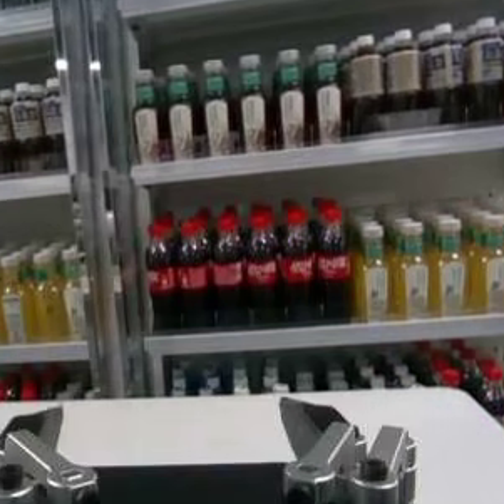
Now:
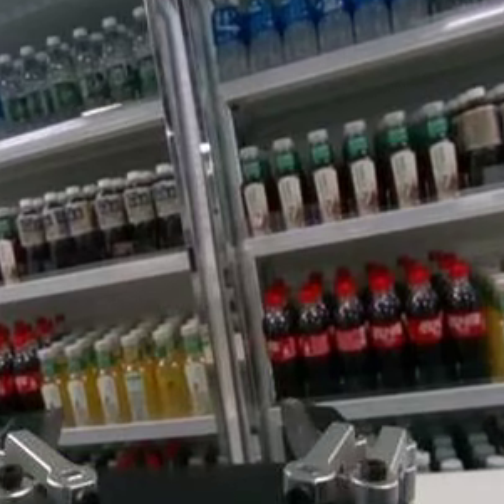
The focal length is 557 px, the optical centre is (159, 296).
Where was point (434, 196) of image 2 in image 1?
[317, 140]
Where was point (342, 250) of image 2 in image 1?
[226, 185]
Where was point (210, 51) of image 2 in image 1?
out of view
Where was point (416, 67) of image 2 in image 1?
[318, 8]
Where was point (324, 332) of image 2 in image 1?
[202, 265]
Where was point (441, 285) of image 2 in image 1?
[316, 228]
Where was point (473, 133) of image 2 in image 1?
[359, 80]
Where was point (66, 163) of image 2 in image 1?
out of view
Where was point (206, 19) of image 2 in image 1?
out of view
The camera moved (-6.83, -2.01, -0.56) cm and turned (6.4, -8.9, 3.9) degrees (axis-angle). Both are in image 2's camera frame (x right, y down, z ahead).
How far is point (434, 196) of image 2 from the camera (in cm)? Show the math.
Same point in image 1: (317, 140)
Lens distortion: small
With the camera's turn undone = (317, 140) rotated by (-6.4, 8.9, -3.9) degrees = (400, 185)
Parallax in x = 400 - 434 = -34 px
Pixels from centre = 400 - 159 = 241 px
Depth = (focal length × move right - pixels from centre × move ahead) / parallax = (557 × (-6.83) - 241 × (-0.56)) / (-34) = (-3804.31 - (-134.96)) / (-34) = -3669.35 / (-34) = 107.9 cm
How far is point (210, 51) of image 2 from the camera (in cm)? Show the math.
Same point in image 1: out of view, so can't triangulate
Depth by eye ≈ 113.6 cm
